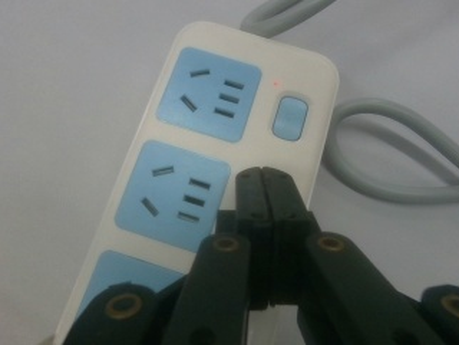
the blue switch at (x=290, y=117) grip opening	12 mm
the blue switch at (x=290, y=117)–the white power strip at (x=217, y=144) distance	31 mm
